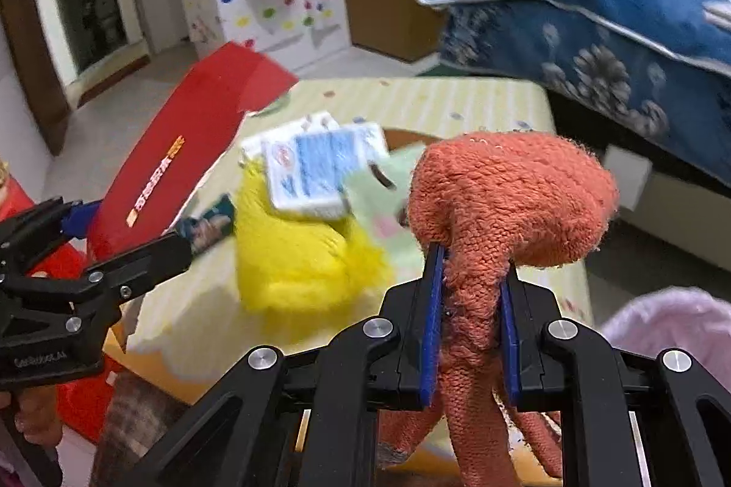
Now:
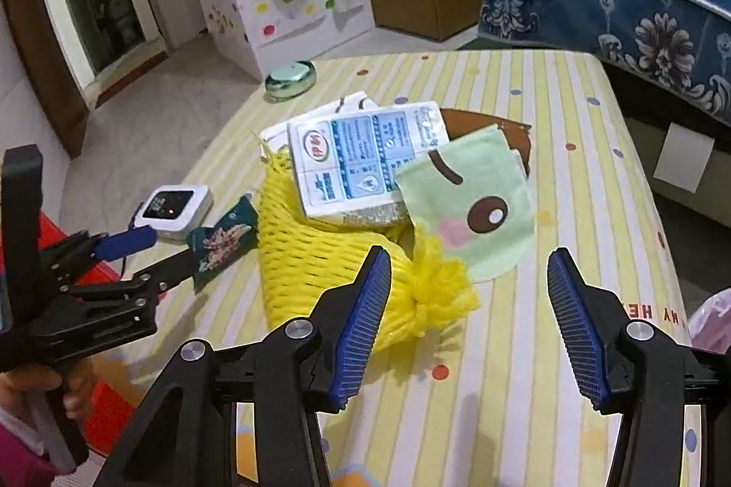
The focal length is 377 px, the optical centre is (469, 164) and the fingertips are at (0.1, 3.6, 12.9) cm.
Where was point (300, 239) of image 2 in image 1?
[269, 229]
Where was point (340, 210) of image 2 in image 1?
[300, 206]
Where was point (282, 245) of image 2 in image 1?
[255, 234]
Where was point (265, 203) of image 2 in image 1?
[242, 199]
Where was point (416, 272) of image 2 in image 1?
[350, 255]
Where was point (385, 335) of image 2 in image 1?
[325, 304]
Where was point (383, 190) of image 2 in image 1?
[334, 191]
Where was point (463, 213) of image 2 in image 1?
[393, 211]
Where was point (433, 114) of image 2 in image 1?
[377, 134]
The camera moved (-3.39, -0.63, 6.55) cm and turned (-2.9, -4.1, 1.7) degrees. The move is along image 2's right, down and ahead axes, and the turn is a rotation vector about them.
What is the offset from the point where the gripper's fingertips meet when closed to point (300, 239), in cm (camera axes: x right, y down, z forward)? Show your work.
Match in image 1: (269, 229)
Lens distortion: too large to triangulate
Estimated depth ≈ 20.3 cm
Right of the camera ≈ -9.9 cm
Down from the camera ≈ 4.4 cm
From the fingertips = (right, down, depth) − fingertips = (-9.9, 4.4, 20.3) − (0.1, 3.6, 12.9) = (-10.0, 0.8, 7.4) cm
If I closed now, would that point be between the fingertips? no
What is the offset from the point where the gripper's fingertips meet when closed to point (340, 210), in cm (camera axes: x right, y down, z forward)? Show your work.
Match in image 1: (300, 206)
Lens distortion: too large to triangulate
Estimated depth ≈ 21.4 cm
Right of the camera ≈ -7.7 cm
Down from the camera ≈ 2.7 cm
From the fingertips = (right, down, depth) − fingertips = (-7.7, 2.7, 21.4) − (0.1, 3.6, 12.9) = (-7.8, -0.9, 8.5) cm
If I closed now, would that point be between the fingertips? no
